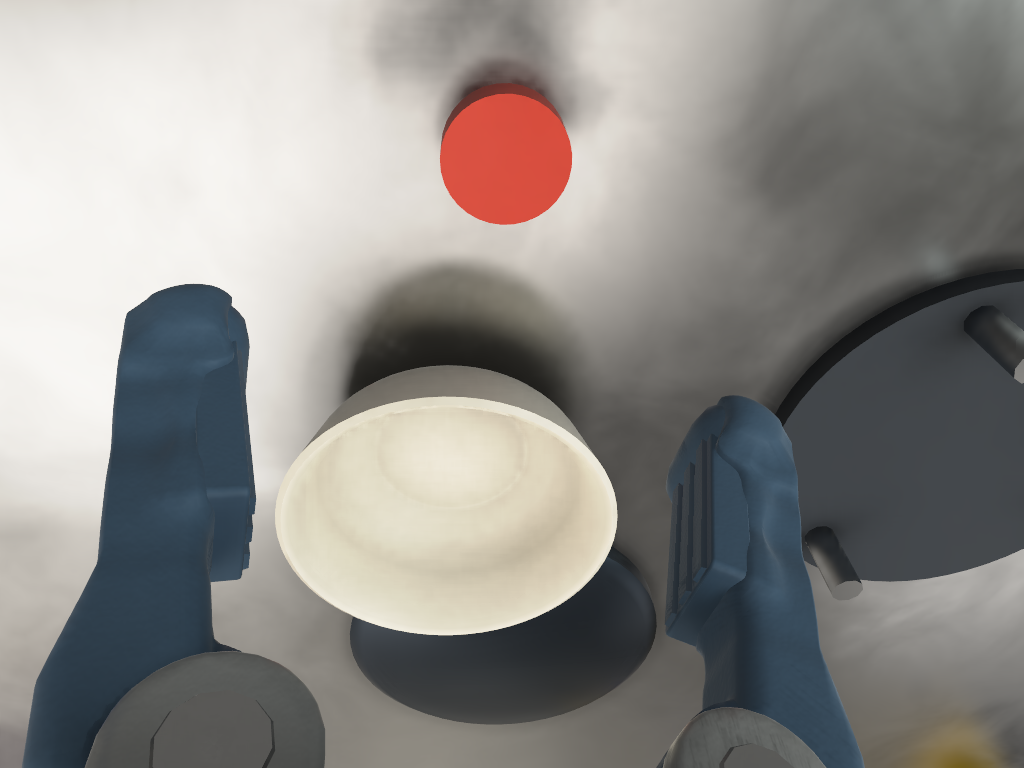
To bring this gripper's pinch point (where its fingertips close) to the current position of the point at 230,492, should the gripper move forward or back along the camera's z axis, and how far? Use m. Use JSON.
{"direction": "back", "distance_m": 0.041}

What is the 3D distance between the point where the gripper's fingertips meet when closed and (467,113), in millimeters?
99

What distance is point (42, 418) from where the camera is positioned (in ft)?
0.843

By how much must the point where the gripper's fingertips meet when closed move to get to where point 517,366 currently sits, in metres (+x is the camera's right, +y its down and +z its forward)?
(0.008, -0.008, 0.132)

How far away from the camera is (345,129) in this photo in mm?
204

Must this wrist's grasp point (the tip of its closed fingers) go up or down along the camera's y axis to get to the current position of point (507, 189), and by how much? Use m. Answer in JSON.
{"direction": "up", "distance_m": 0.056}

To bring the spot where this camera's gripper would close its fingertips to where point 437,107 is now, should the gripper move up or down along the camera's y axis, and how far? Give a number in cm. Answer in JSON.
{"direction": "up", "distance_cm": 7.9}

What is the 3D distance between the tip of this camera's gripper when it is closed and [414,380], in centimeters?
9.9

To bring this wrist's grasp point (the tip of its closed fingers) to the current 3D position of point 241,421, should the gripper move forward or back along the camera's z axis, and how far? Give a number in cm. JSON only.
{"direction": "back", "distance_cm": 3.2}

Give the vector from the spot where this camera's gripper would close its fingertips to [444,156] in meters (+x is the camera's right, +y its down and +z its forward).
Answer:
(-0.012, -0.063, 0.073)

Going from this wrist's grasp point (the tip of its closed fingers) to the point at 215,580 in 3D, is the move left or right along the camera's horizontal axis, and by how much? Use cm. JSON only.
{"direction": "left", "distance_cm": 3.0}

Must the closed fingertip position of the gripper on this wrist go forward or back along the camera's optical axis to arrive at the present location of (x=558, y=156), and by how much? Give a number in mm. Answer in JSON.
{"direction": "forward", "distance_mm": 75}

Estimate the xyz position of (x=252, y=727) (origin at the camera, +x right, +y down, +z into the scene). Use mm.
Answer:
(-21, 28, 60)

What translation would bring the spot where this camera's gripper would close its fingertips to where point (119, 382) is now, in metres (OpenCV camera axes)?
(-0.043, -0.002, -0.032)

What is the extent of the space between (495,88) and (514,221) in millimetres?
36

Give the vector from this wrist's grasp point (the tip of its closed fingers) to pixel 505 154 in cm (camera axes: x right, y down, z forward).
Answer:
(0.4, -6.4, 7.4)

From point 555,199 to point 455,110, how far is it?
0.036 metres

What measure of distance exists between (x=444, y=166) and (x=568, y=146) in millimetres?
34

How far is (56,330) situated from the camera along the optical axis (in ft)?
0.777

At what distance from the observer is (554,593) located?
0.855 feet
